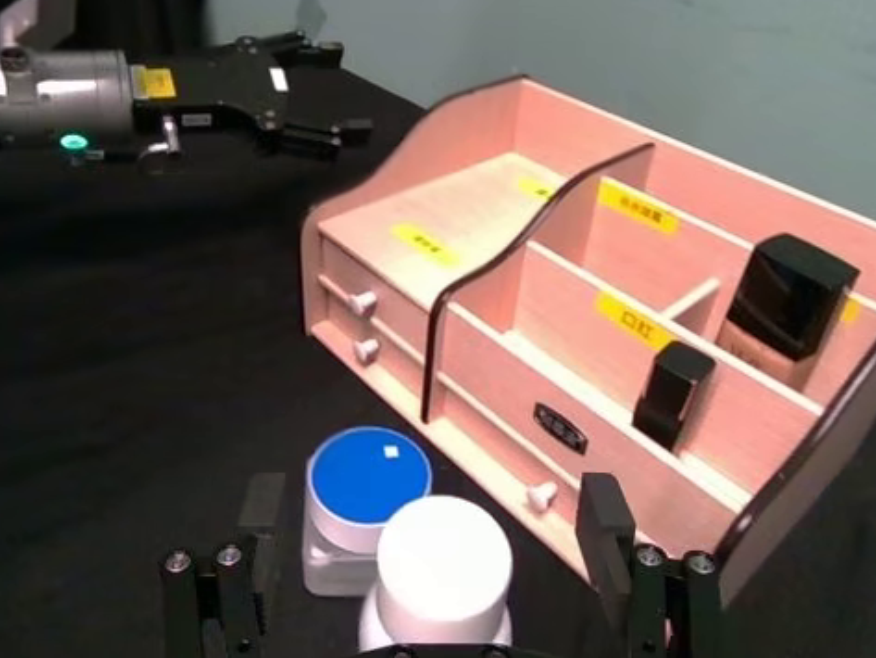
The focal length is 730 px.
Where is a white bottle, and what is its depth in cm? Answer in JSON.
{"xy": [441, 569], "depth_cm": 18.5}
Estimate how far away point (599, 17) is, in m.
0.598
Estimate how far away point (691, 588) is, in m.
0.129
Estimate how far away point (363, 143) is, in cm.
48.3
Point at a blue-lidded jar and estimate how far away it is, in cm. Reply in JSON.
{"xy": [362, 495], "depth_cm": 30.8}
